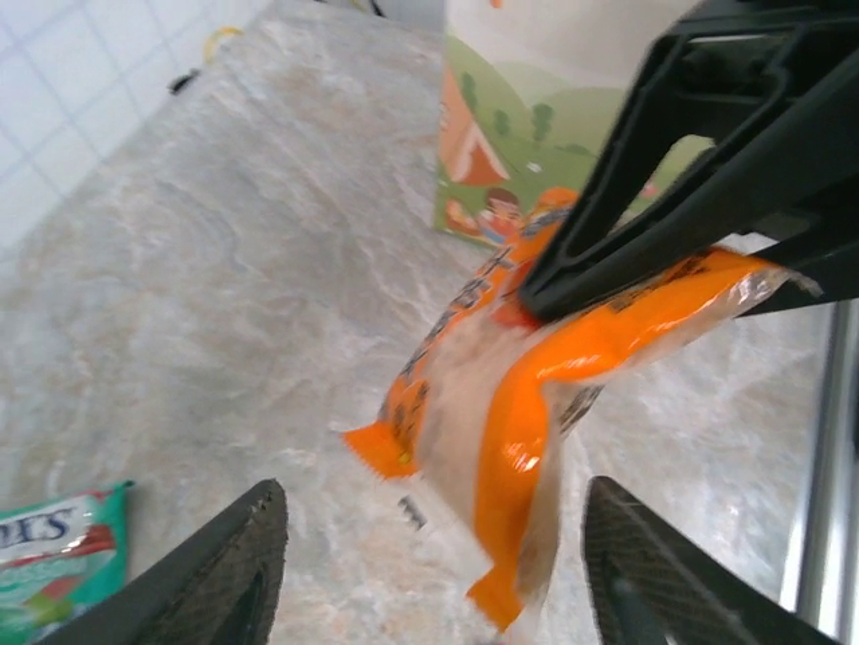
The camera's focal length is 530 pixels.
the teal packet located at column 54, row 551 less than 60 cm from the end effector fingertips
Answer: yep
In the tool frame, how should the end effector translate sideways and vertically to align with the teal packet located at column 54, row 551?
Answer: 24.9 cm to the left, 21.7 cm down
